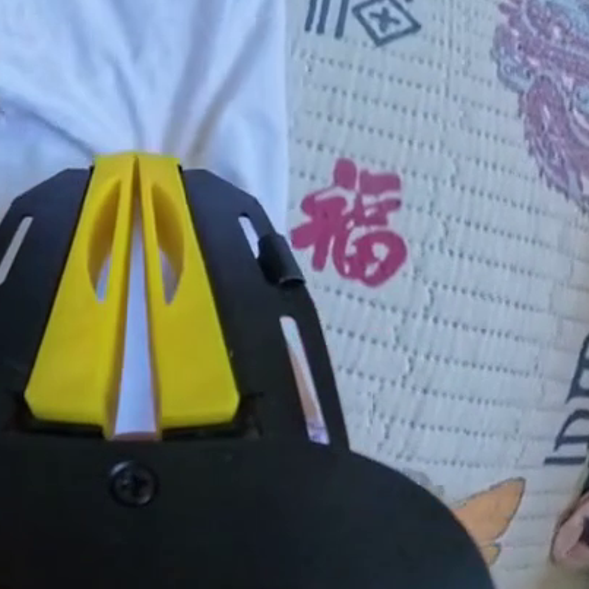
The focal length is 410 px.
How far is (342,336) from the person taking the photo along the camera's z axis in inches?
6.06

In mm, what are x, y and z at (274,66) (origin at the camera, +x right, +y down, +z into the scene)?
(-4, -89, 150)

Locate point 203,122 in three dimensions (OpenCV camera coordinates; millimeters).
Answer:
(-33, -65, 146)

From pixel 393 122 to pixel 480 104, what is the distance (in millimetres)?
43

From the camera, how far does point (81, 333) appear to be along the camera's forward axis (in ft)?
0.218

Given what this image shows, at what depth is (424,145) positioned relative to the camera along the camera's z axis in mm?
158

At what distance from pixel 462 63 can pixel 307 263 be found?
111 mm

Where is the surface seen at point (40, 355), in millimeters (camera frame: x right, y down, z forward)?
(-41, 13, 61)

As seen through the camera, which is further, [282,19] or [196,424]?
[282,19]

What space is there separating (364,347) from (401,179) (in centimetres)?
6.2

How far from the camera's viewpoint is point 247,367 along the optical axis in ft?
0.238

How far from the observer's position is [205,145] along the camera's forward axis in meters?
0.146

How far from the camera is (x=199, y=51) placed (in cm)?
14.5

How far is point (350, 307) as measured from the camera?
0.154 m

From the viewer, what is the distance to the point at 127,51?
0.140m

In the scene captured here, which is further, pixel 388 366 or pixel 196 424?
pixel 388 366

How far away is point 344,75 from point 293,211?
6.0 centimetres

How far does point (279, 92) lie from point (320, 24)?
3.9cm

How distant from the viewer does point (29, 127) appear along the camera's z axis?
0.441 ft

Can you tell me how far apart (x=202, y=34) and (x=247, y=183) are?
2.70 inches

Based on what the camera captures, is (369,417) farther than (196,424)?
Yes
